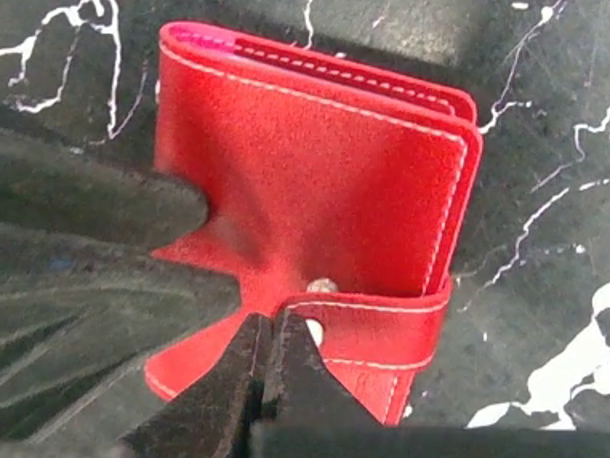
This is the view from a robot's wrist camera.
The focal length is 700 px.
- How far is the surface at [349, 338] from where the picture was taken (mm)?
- 165 mm
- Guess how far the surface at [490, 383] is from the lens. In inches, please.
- 7.1 in
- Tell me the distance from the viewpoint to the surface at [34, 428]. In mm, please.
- 144 mm
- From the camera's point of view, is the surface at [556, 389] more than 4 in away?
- yes
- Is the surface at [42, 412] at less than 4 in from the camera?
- no
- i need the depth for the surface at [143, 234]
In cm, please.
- 16.6 cm
